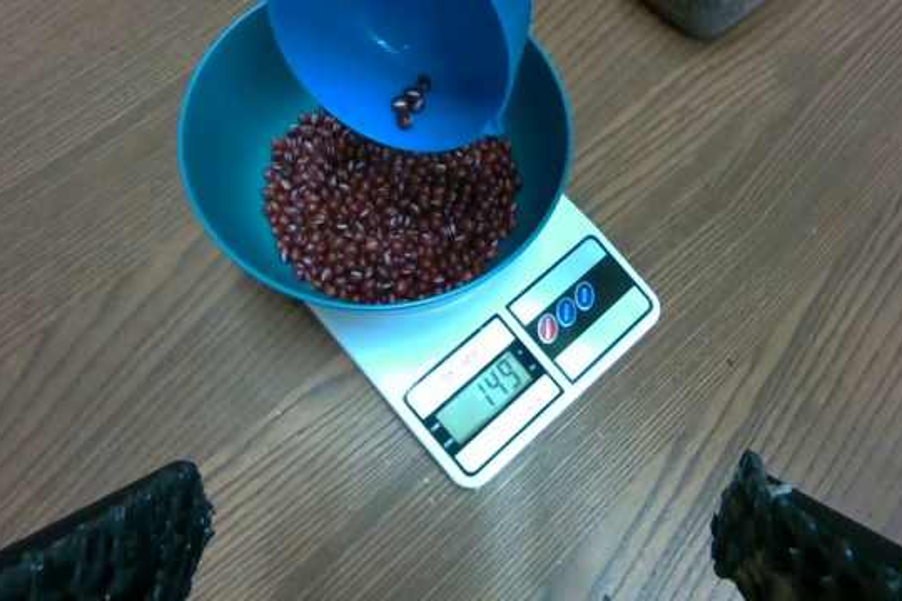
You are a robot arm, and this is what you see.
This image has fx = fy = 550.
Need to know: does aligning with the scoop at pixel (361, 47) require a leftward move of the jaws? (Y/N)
Y
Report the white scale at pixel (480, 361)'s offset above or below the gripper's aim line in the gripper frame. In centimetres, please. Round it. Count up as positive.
-8
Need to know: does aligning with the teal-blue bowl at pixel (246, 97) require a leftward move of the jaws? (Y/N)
Y
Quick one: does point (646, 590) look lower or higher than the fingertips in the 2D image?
lower
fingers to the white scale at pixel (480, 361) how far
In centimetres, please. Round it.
19
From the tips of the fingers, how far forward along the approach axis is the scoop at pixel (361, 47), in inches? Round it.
6
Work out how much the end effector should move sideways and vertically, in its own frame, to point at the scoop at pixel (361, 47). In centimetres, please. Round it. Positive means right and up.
-4, 7
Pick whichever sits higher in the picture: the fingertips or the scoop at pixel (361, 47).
the scoop at pixel (361, 47)
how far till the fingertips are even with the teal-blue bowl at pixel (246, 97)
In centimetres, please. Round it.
21
